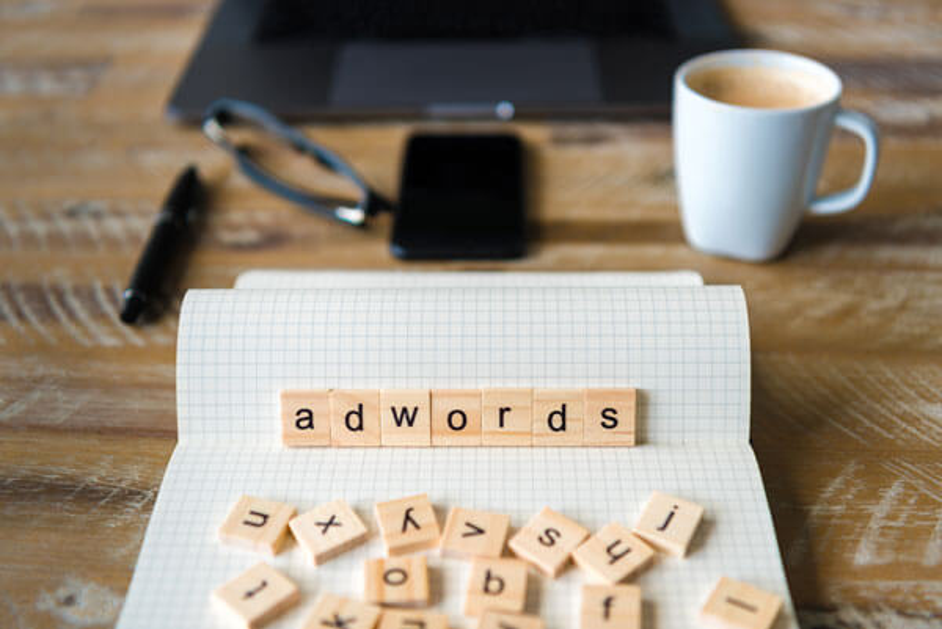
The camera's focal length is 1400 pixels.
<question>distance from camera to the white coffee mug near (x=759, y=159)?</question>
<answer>65.6cm.</answer>
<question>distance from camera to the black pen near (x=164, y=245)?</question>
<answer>70.4cm.</answer>
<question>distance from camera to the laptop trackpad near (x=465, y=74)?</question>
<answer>83.1cm.</answer>
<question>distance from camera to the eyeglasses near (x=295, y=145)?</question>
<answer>78.8cm.</answer>
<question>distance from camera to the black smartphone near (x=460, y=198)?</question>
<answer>72.3cm.</answer>
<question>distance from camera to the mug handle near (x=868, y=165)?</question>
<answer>68.2cm.</answer>
